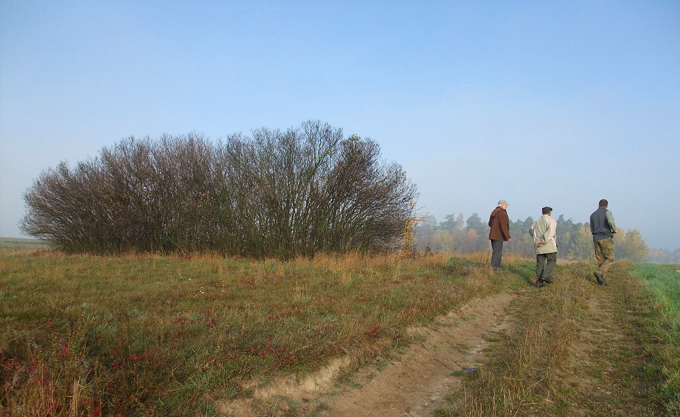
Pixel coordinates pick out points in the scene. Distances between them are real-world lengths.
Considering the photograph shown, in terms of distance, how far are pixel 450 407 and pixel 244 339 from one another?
7.69 ft

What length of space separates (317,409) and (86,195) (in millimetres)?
19287

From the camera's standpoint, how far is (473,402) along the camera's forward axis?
341cm

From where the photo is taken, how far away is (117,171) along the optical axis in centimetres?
1711

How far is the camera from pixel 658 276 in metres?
10.9

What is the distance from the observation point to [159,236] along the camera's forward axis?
17.6 meters

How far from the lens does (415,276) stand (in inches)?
362

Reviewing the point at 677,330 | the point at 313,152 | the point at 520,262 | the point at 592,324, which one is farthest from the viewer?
the point at 313,152

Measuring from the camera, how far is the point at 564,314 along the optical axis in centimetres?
595

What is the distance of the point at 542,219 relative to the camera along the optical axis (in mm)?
9391

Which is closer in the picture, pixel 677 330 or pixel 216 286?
pixel 677 330

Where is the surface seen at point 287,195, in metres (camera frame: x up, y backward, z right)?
(0.58, -16.38, -2.45)

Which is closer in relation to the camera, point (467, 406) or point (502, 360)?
point (467, 406)

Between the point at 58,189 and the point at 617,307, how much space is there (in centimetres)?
2336

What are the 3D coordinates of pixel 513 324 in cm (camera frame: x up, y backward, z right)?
(-201, -608, 299)

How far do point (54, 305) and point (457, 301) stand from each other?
6.49 m

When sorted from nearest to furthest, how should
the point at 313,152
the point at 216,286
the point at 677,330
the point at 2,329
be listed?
the point at 2,329, the point at 677,330, the point at 216,286, the point at 313,152

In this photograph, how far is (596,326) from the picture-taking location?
561 centimetres

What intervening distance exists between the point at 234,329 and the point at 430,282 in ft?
17.3

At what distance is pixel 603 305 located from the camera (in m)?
6.98

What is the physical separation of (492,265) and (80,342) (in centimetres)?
1020

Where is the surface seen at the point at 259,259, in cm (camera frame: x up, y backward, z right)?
(-235, -1633, -373)

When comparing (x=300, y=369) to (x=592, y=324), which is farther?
(x=592, y=324)
